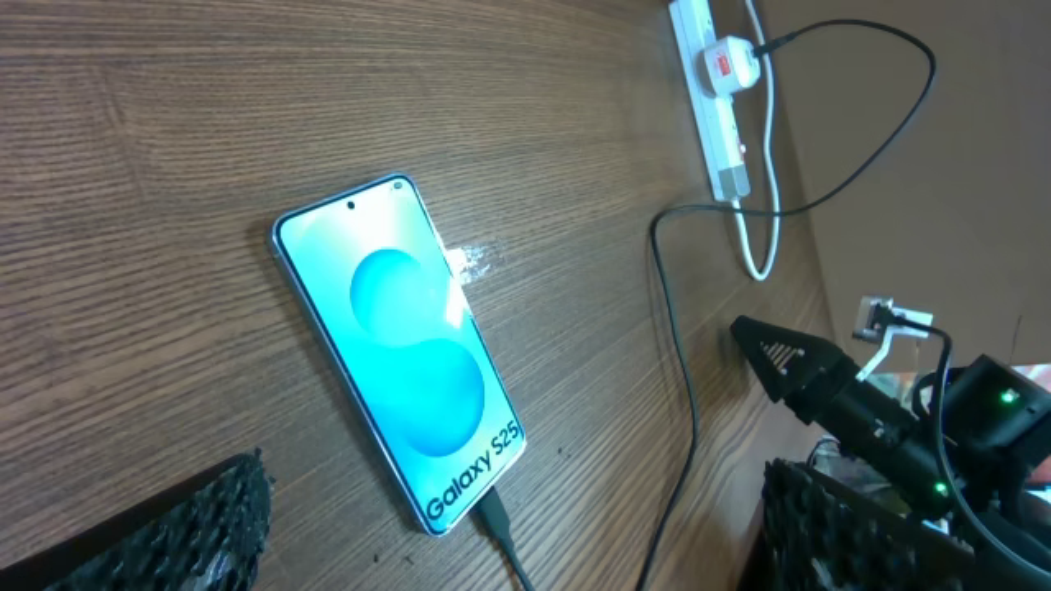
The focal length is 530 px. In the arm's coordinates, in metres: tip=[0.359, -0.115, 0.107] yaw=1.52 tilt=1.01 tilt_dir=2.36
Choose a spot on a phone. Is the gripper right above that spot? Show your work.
Phone: pixel (358, 247)
Going straight down, the gripper lands at: (250, 452)
Offset right in the image: about 0.030 m
Offset up in the image: about 0.079 m
Image right, in the arm's axes = (cos(yaw), sin(yaw)) = (cos(1.52), sin(1.52)) = (0.051, 0.999)
Image up, in the arm's axes = (-sin(yaw), cos(yaw)) = (-0.999, 0.051)
Move = offset right * image right + offset up * image up = 0.030 * (0.051, 0.999) + 0.079 * (-0.999, 0.051) = (-0.077, 0.034) m
Goal = tip + move = (0.359, -0.115) + (-0.077, 0.034) = (0.282, -0.081) m
Distance to move = sqrt((-0.077)^2 + 0.034^2) = 0.084 m
Lined up (within 0.02 m)? 0.084 >= 0.02, so no
